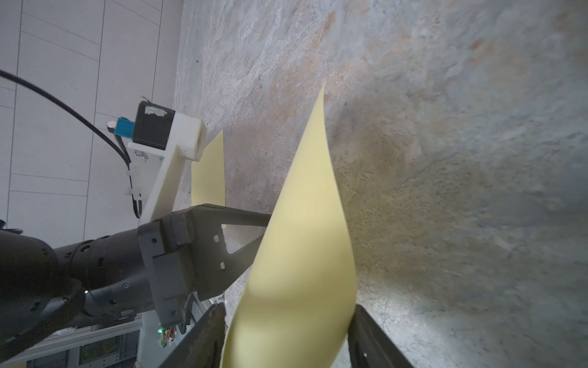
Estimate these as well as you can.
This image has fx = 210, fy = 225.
In this image, is the paper at 303,303 less than 0.04 m from the tips of the fingers?
Answer:
Yes.
